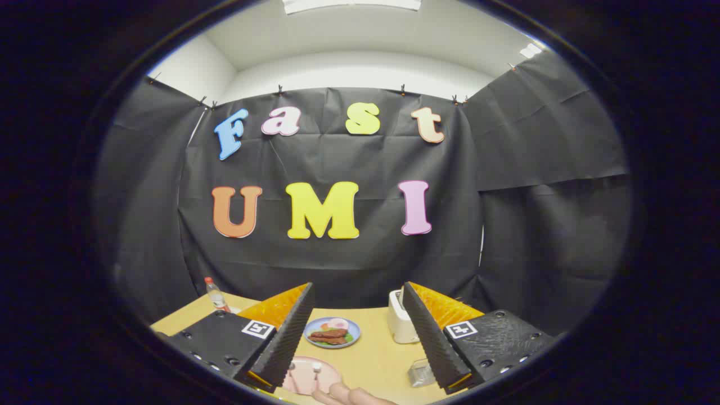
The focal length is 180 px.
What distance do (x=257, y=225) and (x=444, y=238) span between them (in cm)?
96.9

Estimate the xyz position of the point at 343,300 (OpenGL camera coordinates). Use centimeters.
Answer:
(-10.7, -54.2, -80.7)

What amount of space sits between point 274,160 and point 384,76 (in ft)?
3.149

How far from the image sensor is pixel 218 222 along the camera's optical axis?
2.432 feet

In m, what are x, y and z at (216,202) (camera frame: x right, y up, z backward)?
(-0.815, 0.029, -0.746)

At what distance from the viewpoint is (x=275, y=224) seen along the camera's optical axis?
2.622 feet

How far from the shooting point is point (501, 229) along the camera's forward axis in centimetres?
74.6

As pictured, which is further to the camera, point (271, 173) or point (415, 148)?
point (415, 148)

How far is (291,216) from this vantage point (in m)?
0.813

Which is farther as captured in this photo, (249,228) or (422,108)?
(422,108)

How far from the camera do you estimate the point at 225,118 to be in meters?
0.764

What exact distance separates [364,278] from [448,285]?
0.491m

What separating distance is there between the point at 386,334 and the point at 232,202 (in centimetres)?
99.6

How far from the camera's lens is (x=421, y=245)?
34.85 inches

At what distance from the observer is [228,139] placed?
77.2cm

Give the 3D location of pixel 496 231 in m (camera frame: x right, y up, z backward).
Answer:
(0.712, -0.149, -0.778)

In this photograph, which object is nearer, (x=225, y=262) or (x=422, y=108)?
(x=225, y=262)

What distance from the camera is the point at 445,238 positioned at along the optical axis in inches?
35.21

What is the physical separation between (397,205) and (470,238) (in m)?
0.473

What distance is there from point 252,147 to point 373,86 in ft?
2.770

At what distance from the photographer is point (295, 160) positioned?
0.825 m
